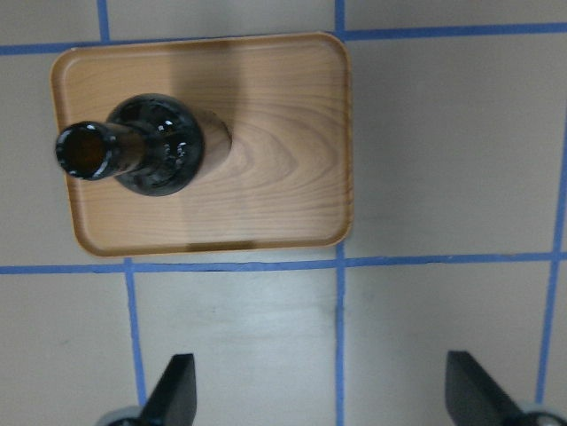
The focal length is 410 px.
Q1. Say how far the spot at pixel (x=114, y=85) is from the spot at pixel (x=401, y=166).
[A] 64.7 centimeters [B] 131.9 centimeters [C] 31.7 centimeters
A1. [C]

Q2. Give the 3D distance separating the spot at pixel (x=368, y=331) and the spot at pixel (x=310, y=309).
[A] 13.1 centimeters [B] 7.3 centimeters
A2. [B]

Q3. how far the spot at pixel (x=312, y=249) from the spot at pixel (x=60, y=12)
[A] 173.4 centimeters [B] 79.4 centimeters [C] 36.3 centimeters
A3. [C]

